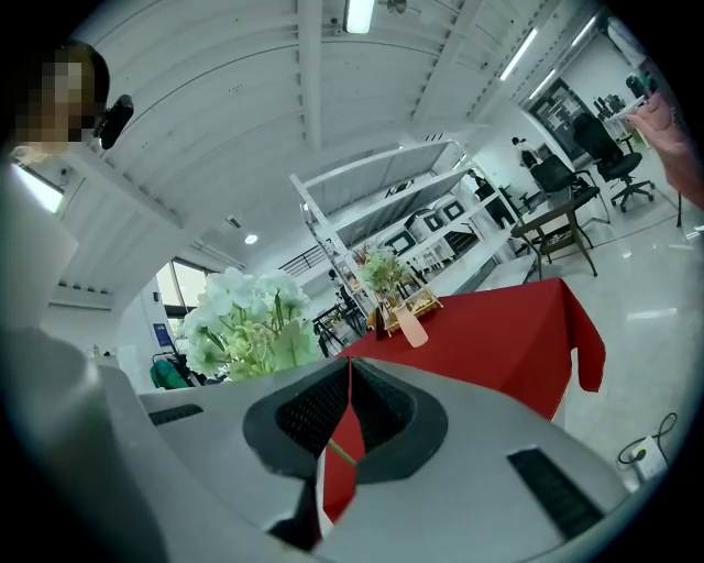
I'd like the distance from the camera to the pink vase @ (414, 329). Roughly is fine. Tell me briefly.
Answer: About 458 mm.
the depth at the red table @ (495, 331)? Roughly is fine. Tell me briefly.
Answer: About 279 mm from the camera.
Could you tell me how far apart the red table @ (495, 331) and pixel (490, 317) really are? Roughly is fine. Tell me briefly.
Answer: 69 mm
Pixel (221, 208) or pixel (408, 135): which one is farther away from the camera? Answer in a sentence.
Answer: Pixel (408, 135) is the more distant one.
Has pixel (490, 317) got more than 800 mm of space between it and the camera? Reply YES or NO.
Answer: NO
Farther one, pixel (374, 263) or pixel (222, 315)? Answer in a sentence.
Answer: Pixel (374, 263) is the farther one.
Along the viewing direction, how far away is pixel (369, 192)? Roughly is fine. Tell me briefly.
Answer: Maybe 1789 mm.
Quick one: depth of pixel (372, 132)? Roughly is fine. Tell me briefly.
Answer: 1937 mm or so.
